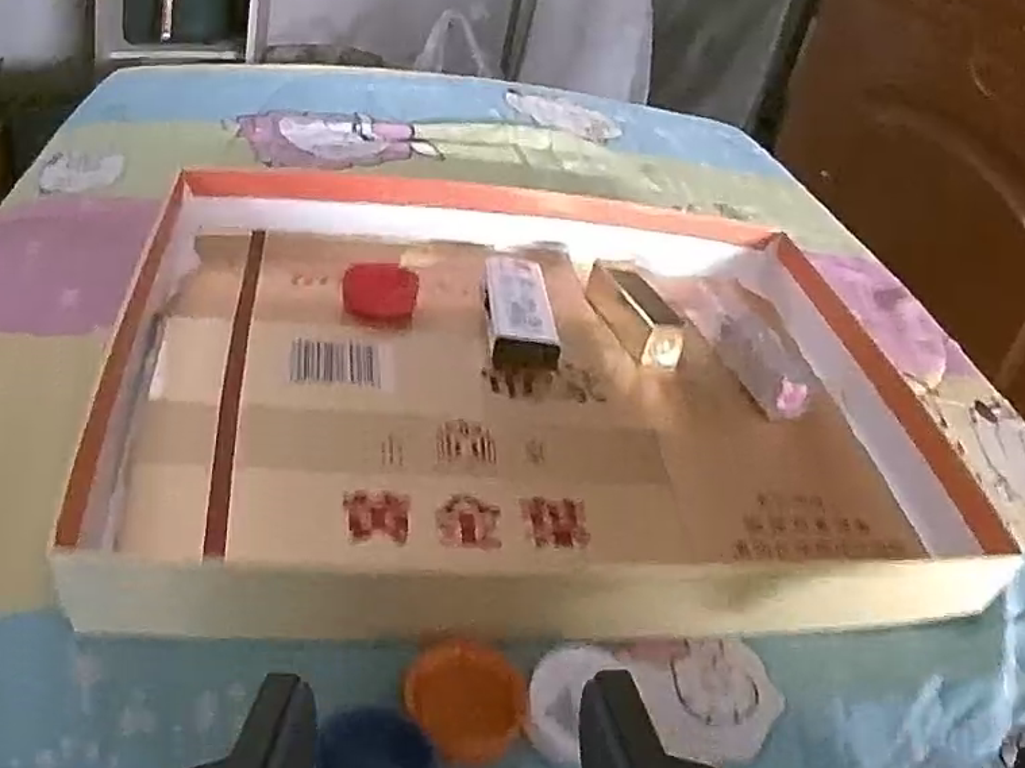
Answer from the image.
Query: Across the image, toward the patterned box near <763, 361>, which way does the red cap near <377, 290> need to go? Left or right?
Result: Right.
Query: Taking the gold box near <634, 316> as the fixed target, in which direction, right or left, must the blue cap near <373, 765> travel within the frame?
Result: Right.
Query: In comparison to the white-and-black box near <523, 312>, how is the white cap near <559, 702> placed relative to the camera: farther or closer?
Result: Closer.
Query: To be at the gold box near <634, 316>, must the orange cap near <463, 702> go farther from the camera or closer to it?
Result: Farther.
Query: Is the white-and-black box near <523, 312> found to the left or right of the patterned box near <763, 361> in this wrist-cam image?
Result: Left.
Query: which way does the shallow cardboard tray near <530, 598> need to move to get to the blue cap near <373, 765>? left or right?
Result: Left.
